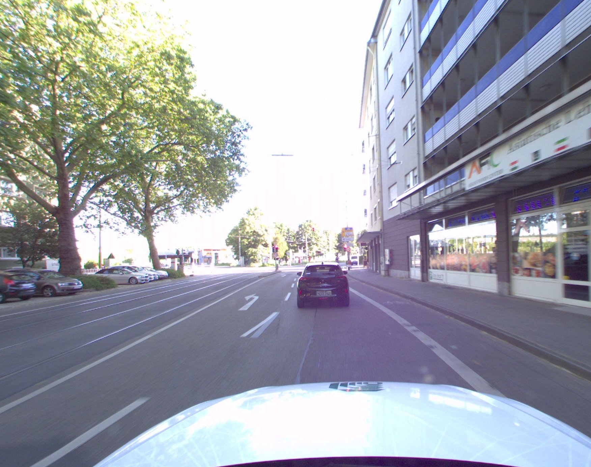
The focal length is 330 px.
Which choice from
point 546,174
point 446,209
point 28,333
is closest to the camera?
point 546,174

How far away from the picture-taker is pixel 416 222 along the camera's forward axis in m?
16.8

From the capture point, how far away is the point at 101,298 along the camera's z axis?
54.8 ft

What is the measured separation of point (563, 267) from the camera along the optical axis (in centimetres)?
707

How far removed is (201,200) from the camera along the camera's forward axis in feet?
128

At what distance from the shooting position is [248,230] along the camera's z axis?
8128cm

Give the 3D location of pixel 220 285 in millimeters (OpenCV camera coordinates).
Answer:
(-4500, 3312, 21603)

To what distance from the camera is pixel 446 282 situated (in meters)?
13.5

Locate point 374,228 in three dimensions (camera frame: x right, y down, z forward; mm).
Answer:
(7542, -441, 29593)

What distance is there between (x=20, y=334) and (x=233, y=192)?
30.0 m

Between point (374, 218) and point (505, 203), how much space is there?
2035cm

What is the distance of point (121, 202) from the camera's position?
114ft

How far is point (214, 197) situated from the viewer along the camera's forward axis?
131ft

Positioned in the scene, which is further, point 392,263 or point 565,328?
point 392,263

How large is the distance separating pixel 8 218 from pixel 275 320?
35.0 m

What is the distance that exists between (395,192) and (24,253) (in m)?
31.7

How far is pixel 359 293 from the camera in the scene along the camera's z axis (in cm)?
1430

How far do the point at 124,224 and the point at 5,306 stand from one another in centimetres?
2536

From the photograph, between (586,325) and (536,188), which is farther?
(536,188)

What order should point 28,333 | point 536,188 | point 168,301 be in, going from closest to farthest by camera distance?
point 536,188 < point 28,333 < point 168,301

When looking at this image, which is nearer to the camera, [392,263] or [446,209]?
[446,209]

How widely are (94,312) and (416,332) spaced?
402 inches

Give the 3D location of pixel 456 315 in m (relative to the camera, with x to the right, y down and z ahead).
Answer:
(4.02, 2.00, 7.44)
